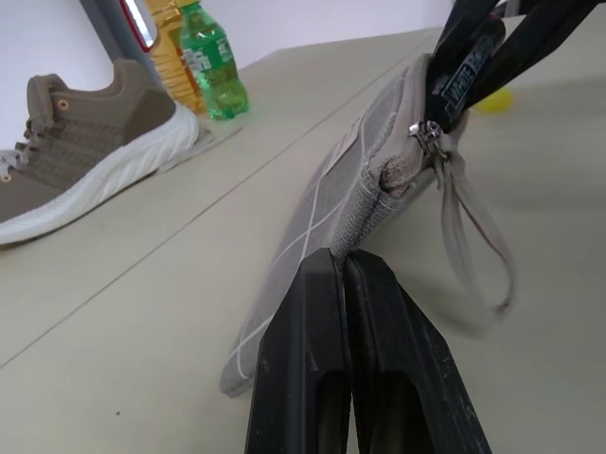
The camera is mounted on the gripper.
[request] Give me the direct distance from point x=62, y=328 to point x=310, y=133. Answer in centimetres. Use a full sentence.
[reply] Point x=62, y=328 and point x=310, y=133 sit about 26.2 cm from each other.
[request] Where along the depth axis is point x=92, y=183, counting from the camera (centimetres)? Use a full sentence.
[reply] In camera coordinates, point x=92, y=183 has a depth of 36.1 cm.
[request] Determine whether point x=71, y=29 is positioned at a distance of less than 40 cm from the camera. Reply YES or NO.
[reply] NO
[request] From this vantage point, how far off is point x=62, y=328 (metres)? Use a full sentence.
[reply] The depth of point x=62, y=328 is 0.230 m.
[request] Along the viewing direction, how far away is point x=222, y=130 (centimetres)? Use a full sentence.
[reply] The estimated depth of point x=222, y=130 from the camera is 45.9 cm.
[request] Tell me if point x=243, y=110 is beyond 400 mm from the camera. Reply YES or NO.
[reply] YES
